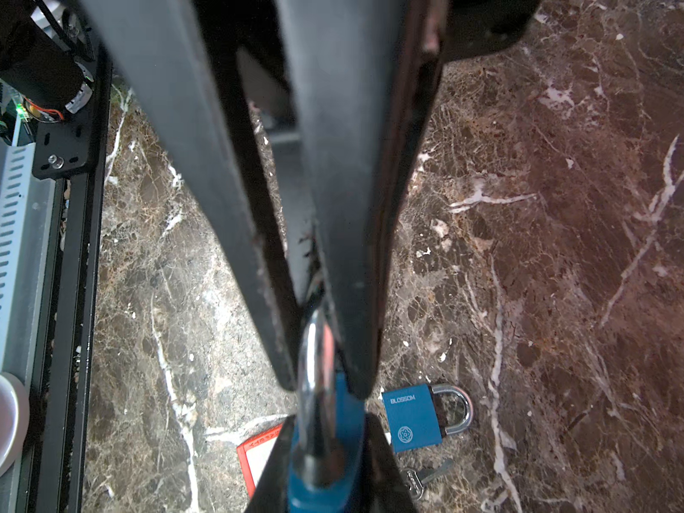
blue padlock pixel	[322, 482]
